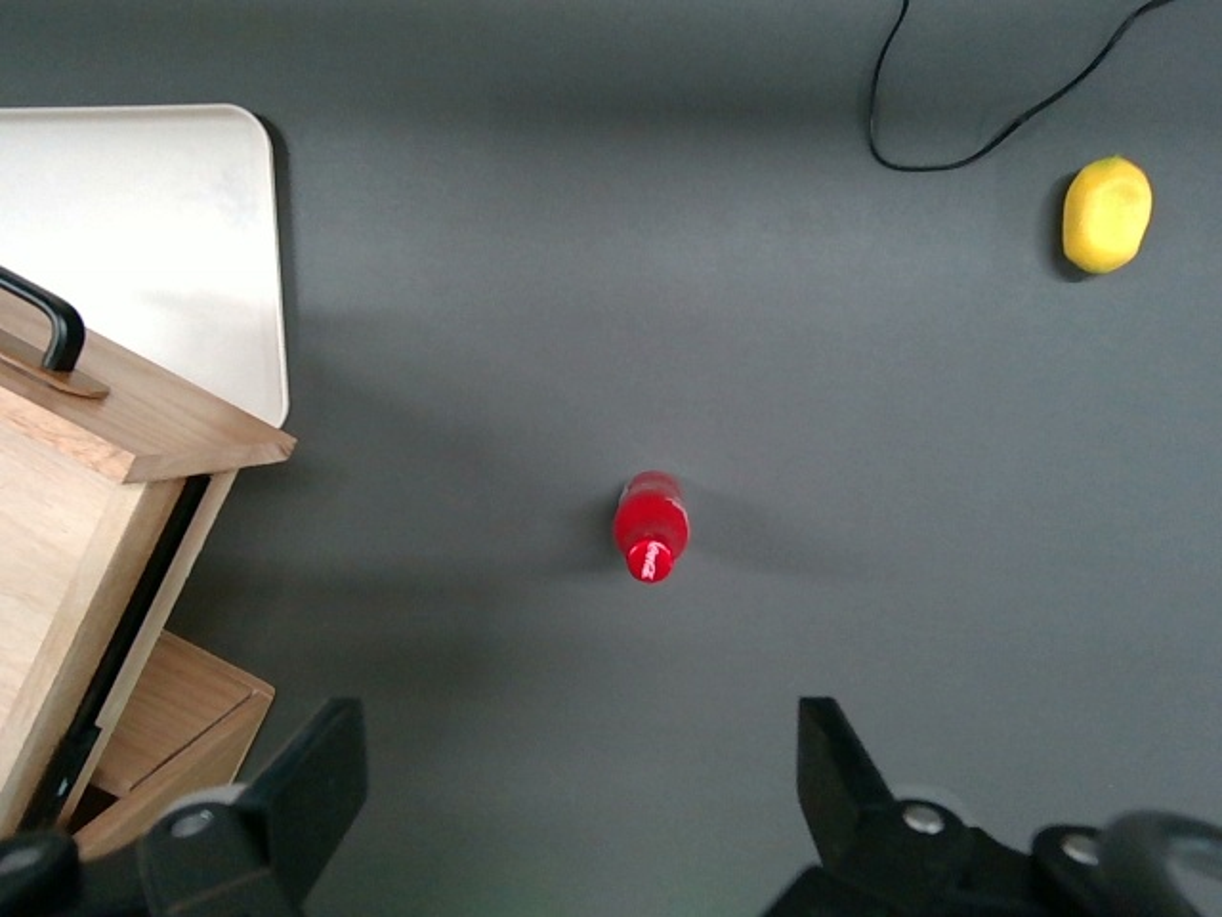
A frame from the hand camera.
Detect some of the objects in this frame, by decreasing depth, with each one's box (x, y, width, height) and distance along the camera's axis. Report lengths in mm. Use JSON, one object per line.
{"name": "white tray", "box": [0, 105, 288, 321], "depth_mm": 596}
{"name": "wooden box", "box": [74, 632, 199, 226], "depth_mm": 566}
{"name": "yellow lemon", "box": [1062, 157, 91, 116], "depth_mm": 531}
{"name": "red bottle", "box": [613, 472, 76, 111], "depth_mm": 462}
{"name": "wooden box", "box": [0, 285, 294, 552], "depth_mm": 313}

